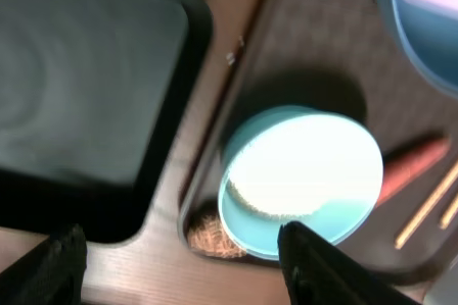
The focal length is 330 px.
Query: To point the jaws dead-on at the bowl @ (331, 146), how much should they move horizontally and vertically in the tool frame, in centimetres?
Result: Right: 11.6 cm, down: 5.8 cm.
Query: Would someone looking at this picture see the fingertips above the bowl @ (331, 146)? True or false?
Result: False.
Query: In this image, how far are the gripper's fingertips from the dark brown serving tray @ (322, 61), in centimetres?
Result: About 19.8 cm.
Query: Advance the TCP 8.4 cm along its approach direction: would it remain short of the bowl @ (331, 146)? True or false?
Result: True.
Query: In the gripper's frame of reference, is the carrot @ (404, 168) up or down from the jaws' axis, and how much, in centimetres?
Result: Down: 8.4 cm.
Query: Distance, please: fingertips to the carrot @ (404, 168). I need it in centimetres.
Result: About 25.8 cm.
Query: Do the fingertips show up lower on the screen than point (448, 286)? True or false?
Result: False.
